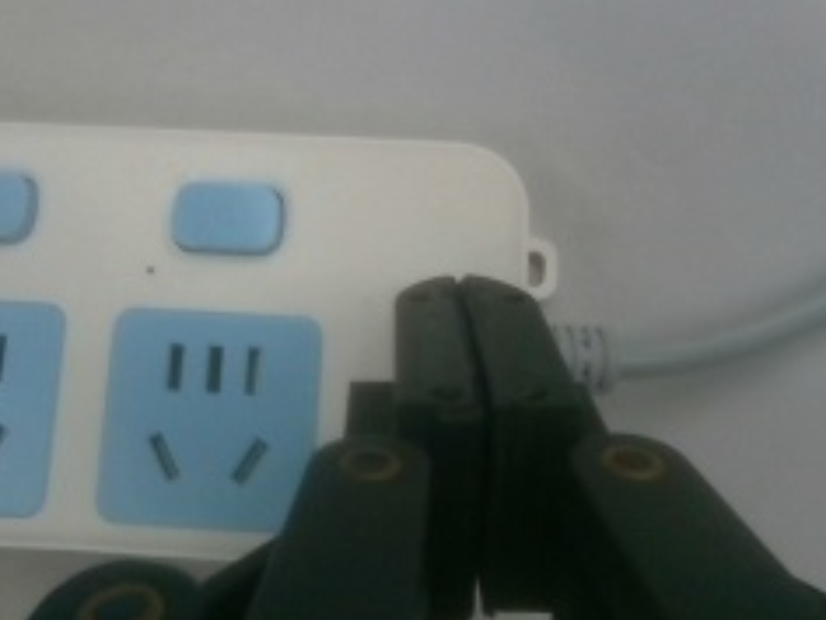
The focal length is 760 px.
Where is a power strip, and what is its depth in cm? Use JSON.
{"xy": [19, 331], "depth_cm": 12.4}
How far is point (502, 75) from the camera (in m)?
0.161
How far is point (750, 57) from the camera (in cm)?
16.1
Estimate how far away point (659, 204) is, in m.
0.157
